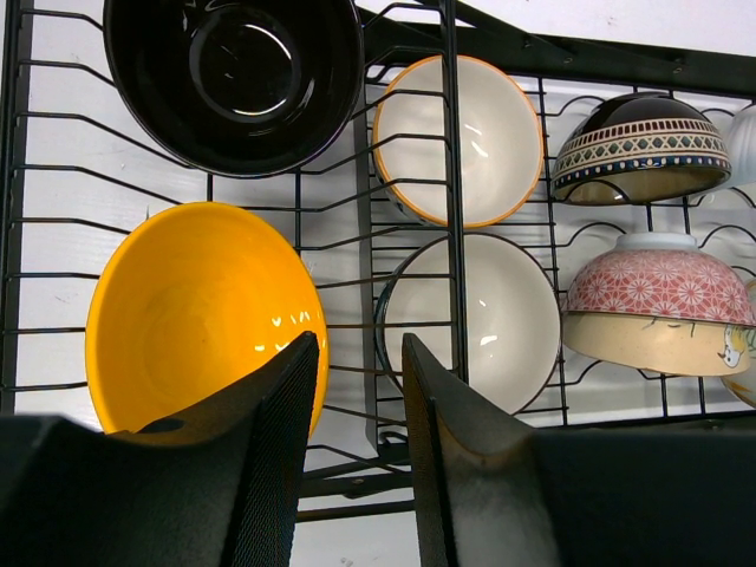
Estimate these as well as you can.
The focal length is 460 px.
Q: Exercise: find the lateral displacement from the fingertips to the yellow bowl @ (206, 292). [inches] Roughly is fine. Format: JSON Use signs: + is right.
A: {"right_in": -3}
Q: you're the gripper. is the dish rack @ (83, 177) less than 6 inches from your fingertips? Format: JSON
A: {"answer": false}
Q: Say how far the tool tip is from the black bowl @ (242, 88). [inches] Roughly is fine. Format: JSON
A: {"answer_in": 7}
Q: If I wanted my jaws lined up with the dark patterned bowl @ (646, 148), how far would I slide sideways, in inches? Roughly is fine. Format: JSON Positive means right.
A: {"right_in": 7}
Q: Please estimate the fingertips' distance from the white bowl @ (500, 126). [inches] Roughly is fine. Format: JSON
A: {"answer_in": 9}
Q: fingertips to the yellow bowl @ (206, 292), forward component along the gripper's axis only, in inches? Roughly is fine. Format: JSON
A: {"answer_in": 2}
